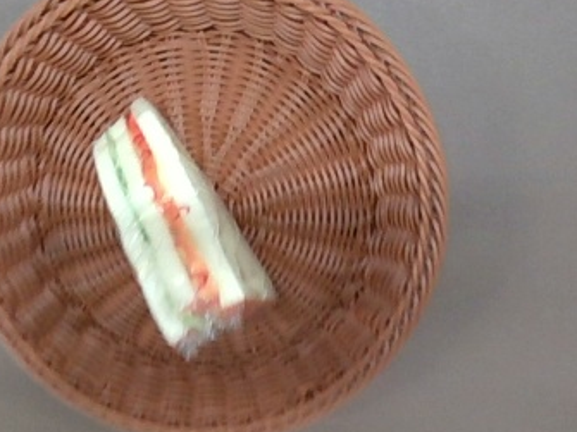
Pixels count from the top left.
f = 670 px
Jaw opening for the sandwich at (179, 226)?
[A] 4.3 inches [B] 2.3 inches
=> B
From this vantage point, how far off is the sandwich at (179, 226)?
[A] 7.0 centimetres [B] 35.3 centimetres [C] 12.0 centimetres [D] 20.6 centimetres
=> B
